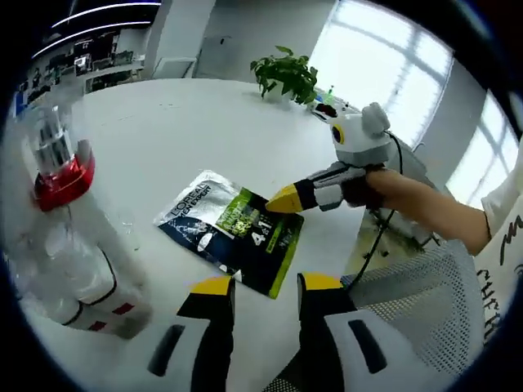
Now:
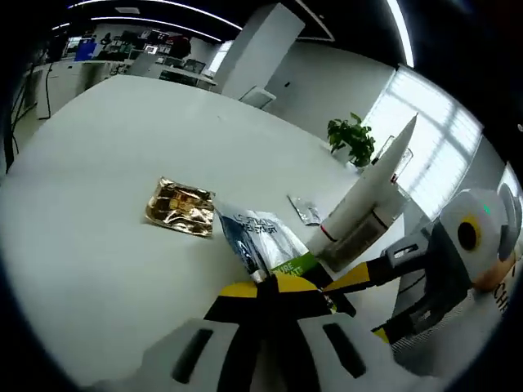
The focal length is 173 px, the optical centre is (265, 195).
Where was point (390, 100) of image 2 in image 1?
[338, 29]
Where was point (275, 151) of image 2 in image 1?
[128, 138]
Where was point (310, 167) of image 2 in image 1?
[179, 135]
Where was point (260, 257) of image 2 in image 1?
moved
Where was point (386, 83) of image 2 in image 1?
[329, 14]
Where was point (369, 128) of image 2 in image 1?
[307, 58]
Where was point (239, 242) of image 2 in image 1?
moved
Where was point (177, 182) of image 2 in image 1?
out of view
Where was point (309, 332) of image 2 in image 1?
on the gripper
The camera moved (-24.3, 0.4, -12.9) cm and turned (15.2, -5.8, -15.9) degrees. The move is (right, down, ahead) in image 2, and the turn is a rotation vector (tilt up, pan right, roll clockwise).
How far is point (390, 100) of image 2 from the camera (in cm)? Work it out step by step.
In image 1: (338, 29)
Lens distortion: too large to triangulate
Depth by eye ≈ 181.6 cm
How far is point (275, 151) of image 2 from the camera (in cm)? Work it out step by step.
In image 1: (128, 138)
Lens distortion: too large to triangulate
Depth by eye ≈ 43.8 cm
